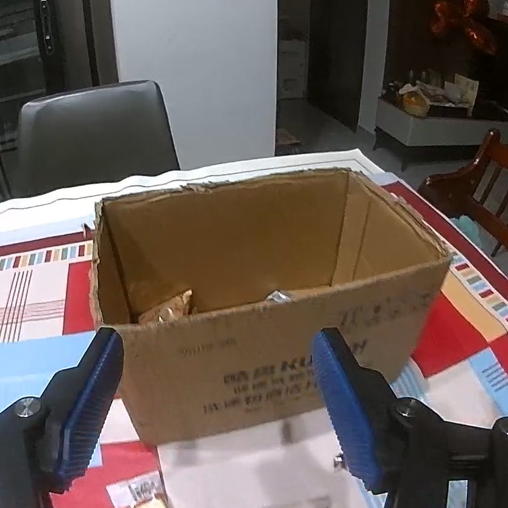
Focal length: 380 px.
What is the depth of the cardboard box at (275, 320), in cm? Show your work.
Actual size ~ 20.0 cm
Edge pixels: (255, 178), (289, 415)
Size in pixels = sqrt((289 - 255)**2 + (415 - 178)**2) = 239 px
Depth = focal length * actual size / size in pixels = 380 * 20.0 / 239 = 31.8 cm
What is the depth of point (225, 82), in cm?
131.8
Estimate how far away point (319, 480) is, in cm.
24.1
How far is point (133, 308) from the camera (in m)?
0.360
